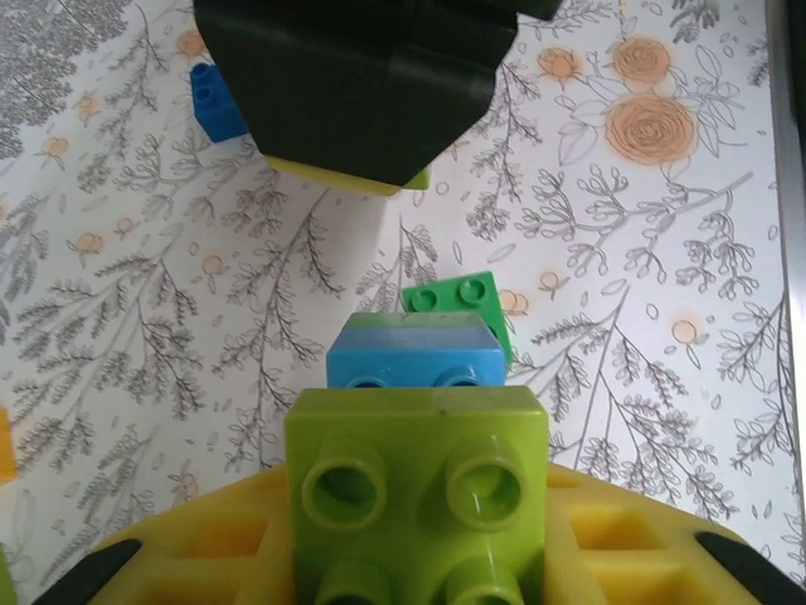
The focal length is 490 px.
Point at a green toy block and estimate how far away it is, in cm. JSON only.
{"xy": [418, 484], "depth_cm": 6.4}
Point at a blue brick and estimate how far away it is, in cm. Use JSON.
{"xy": [217, 112], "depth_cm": 23.3}
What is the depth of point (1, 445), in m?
0.202
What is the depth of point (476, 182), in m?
0.224
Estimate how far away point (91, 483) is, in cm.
19.6
